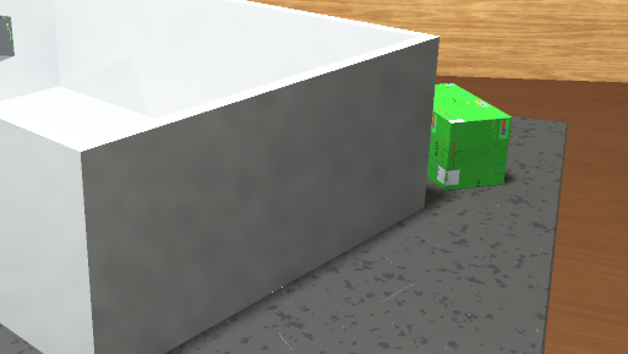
> nearer the camera? the box seen at (467, 140) or the spot at pixel (125, 114)
Answer in JSON.
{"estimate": "box seen at (467, 140)"}
> I want the one farther from the camera, the spot at pixel (414, 121) or the spot at pixel (181, 104). Answer in JSON.
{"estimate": "spot at pixel (181, 104)"}
> For the spot at pixel (48, 314) and the spot at pixel (443, 159), which is farther from the camera? Answer in JSON.
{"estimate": "spot at pixel (443, 159)"}
